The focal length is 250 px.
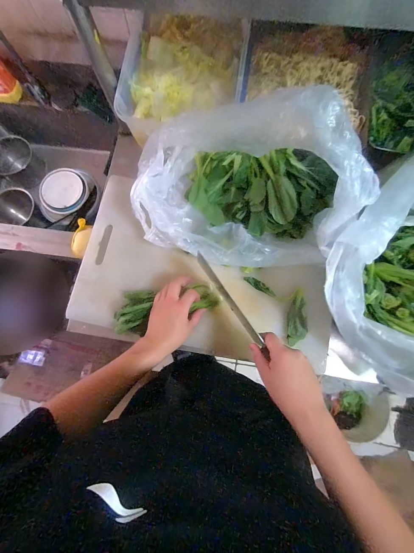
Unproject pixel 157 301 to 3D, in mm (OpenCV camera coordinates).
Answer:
(-95, 48, 469)

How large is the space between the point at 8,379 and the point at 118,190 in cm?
132.1

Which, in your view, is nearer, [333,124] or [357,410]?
[333,124]

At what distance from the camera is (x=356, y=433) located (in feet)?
3.555

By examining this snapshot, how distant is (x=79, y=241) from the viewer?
68.3 cm

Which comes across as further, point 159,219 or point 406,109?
point 406,109

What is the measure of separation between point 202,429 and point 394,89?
83.3cm

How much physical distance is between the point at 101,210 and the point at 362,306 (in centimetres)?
55.8

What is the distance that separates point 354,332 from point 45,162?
3.656 ft

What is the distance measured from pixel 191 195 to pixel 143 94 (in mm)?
254

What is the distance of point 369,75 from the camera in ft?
1.824

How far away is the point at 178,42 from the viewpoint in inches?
21.60

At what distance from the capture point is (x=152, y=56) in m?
0.538

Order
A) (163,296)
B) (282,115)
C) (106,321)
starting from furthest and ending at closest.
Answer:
(106,321) → (163,296) → (282,115)

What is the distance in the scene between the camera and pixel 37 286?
1495mm

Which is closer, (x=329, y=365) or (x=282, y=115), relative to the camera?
(x=282, y=115)

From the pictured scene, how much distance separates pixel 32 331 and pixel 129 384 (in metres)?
1.404

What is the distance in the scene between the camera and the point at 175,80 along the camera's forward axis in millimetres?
546

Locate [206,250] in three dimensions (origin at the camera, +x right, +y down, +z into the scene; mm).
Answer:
(0, -49, 474)

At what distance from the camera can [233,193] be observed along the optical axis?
0.506m

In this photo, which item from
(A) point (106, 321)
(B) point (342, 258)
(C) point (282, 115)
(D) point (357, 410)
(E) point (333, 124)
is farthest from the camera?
(D) point (357, 410)

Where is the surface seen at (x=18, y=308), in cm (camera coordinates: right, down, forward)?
(-114.0, 19.4, 148.9)

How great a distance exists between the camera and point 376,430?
1.017 metres
